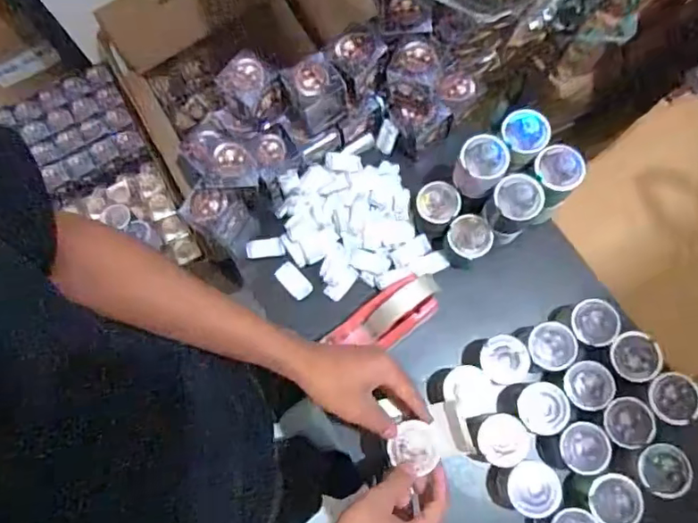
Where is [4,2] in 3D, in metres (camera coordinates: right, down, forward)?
(-0.789, -0.594, 1.235)

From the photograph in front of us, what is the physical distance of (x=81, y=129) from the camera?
4.232ft

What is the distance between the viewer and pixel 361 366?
528 mm

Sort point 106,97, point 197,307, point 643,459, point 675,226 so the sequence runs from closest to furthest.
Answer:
point 197,307 → point 643,459 → point 675,226 → point 106,97

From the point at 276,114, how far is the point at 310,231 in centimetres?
15.9

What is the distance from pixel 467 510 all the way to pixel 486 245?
0.32 metres

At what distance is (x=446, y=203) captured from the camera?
2.249 feet

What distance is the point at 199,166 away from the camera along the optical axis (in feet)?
2.36

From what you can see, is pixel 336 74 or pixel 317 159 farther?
pixel 317 159

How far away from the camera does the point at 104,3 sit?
4.000 ft

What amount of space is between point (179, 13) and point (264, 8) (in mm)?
219

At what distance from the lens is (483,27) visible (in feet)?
2.31

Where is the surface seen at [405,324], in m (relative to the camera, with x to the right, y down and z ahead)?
(0.068, 0.075, 0.642)

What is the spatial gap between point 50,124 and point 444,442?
47.49 inches

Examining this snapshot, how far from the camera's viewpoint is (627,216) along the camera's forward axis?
85.7 cm

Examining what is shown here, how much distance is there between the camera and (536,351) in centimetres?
64.3

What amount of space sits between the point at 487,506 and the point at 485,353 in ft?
0.61

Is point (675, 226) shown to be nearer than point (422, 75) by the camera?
No

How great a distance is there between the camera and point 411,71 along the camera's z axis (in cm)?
64.9

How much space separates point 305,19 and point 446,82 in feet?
2.64

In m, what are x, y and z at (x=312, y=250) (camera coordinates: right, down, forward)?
(-0.048, -0.015, 0.723)

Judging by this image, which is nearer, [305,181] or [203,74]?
[305,181]

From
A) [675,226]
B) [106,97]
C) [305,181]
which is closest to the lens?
[305,181]
